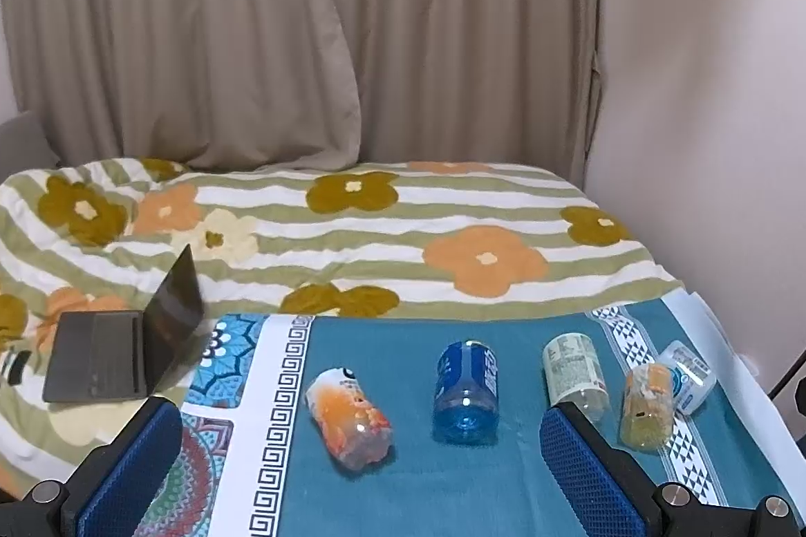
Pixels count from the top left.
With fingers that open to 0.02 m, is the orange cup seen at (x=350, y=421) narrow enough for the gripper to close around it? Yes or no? no
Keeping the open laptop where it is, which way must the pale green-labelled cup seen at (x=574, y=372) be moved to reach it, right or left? left
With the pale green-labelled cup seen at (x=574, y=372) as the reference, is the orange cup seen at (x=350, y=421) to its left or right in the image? left
